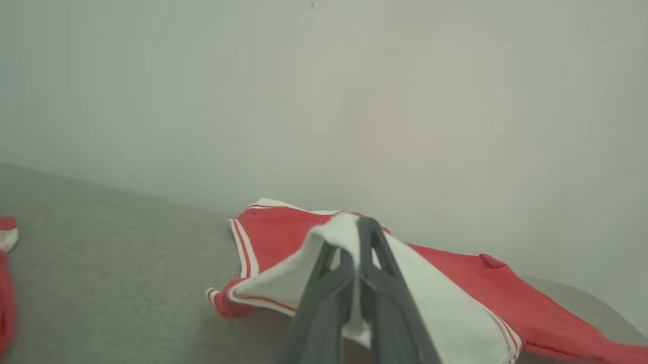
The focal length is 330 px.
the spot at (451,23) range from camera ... 0.491 meters
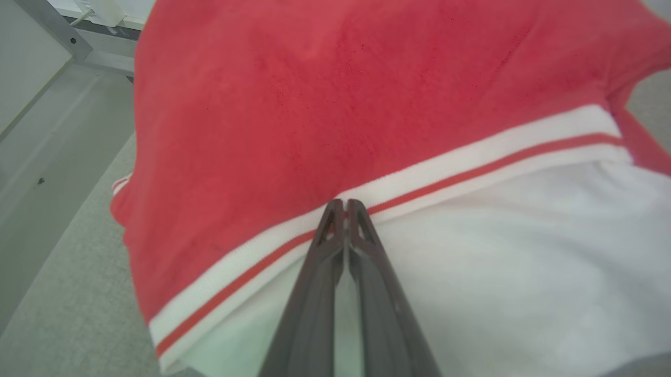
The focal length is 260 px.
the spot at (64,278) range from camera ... 0.117 meters
